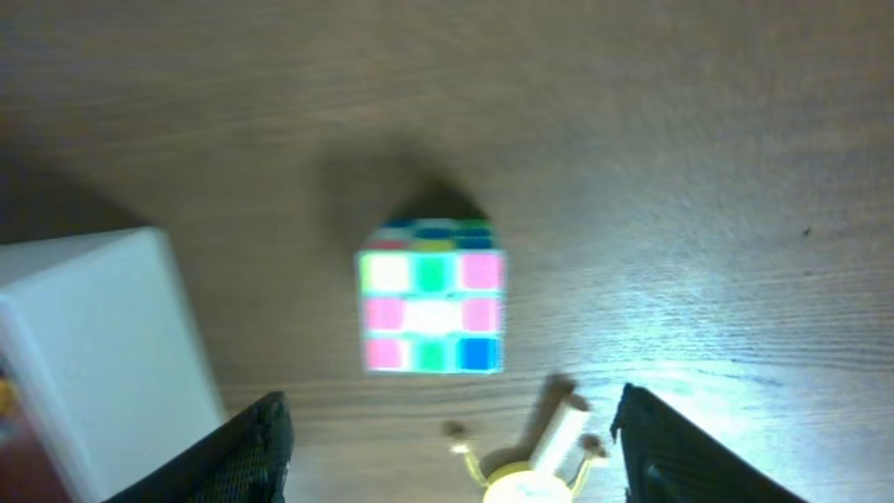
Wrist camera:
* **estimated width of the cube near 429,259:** 2.3 inches
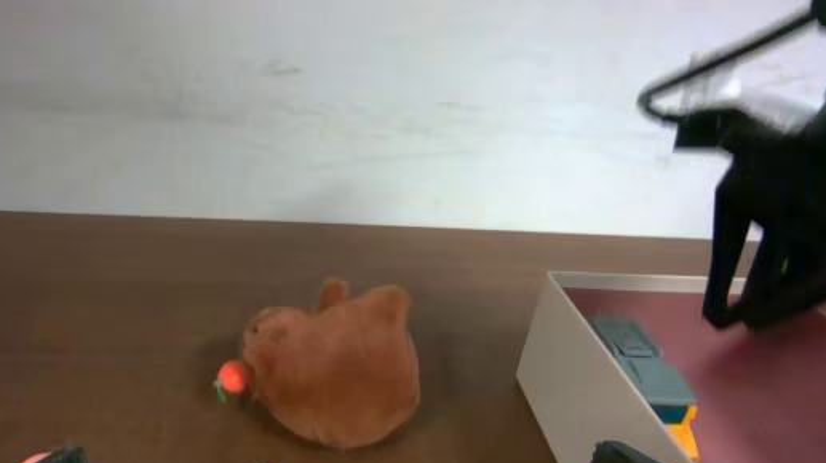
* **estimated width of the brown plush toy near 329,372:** 4.3 inches
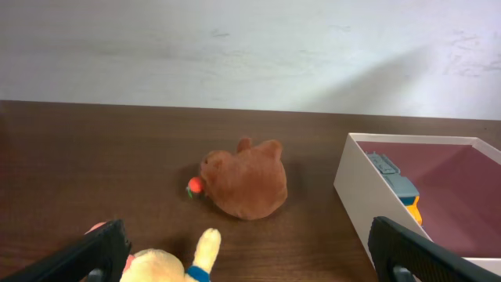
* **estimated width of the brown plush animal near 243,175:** 3.8 inches
